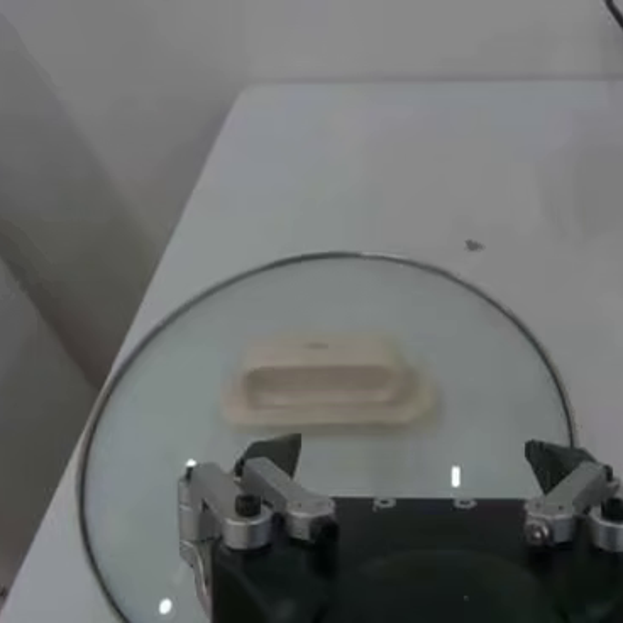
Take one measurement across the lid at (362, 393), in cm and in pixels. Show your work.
Physical span ~ 28.3 cm
Edges: (78, 502), (526, 332)
Apparent span = sqrt((526 - 78)**2 + (502 - 332)**2) = 479 px
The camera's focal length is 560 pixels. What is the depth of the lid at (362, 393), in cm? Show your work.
Depth = focal length * physical span / apparent span = 560 * 28.3 / 479 = 33.1 cm
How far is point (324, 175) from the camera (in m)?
0.511
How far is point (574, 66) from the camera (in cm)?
61.9
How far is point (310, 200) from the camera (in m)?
0.486
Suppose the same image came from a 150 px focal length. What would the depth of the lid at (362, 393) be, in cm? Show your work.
Depth = focal length * physical span / apparent span = 150 * 28.3 / 479 = 8.9 cm
